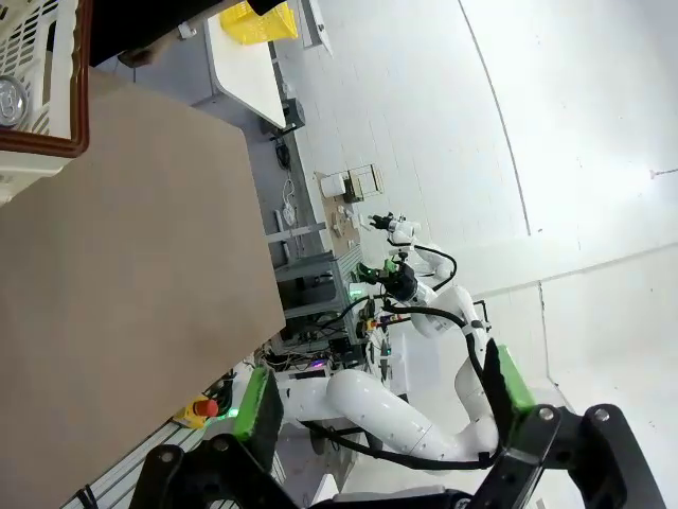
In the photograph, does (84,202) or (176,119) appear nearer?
(84,202)

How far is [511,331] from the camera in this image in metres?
4.352

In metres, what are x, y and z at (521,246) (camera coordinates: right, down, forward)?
(2.053, -0.308, 4.131)

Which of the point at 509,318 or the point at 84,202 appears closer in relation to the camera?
the point at 84,202

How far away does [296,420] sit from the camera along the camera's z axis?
93.8 centimetres

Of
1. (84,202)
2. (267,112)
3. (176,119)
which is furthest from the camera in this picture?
(267,112)

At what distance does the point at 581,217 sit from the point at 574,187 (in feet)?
1.229

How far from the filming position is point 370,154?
424.9 cm

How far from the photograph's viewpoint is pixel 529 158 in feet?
12.928

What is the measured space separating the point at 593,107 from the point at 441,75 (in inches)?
77.05

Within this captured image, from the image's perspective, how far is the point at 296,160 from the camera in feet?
14.765

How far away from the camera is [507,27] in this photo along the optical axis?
3674 mm

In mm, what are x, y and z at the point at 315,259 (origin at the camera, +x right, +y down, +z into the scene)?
(-242, -111, 3074)

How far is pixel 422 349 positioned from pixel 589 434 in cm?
296.9

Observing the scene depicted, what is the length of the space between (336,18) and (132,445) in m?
4.877

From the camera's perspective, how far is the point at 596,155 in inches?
149.13

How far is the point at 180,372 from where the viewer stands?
61.3 cm
